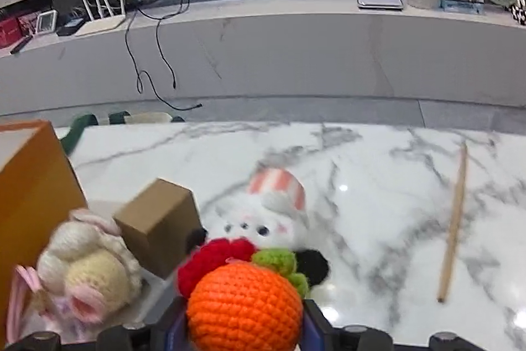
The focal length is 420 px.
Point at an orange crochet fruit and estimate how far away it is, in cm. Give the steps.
Location: (245, 311)
Edges: (192, 292), (295, 344)
Apparent size = √((295 − 192)² + (344 − 292)²) = 115 px
True size ≈ 3.5 cm
Distance from the camera = focal length × true size ÷ apparent size = 420 × 3.5 ÷ 115 = 12.8 cm
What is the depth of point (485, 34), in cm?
107.7
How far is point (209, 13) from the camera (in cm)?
133.1
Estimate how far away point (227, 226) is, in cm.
30.5
